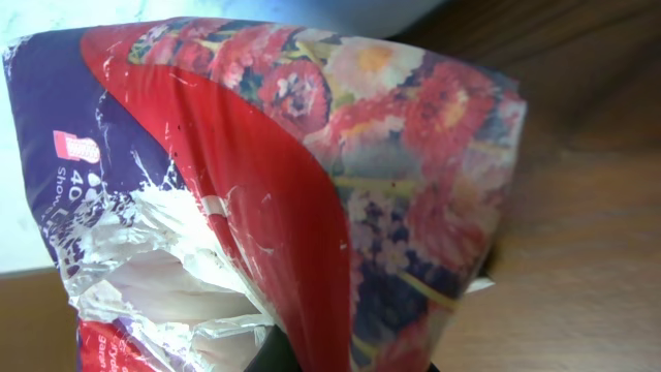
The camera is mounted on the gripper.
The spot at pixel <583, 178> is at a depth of 15.1 centimetres.
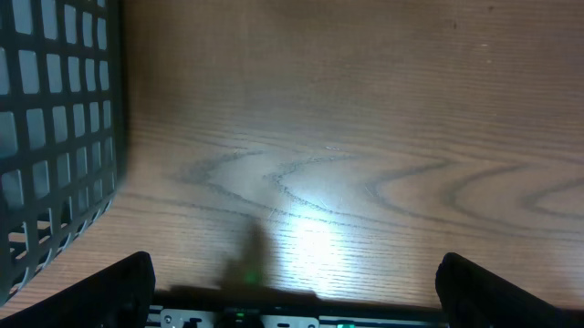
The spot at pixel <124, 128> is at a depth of 33.2 centimetres.
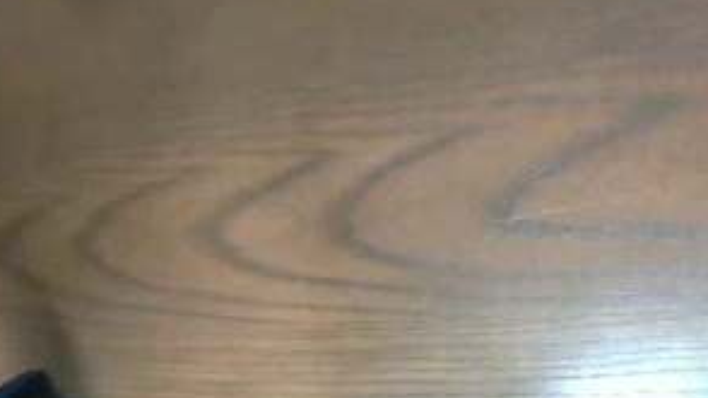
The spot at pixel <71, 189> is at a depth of 56.9 centimetres.
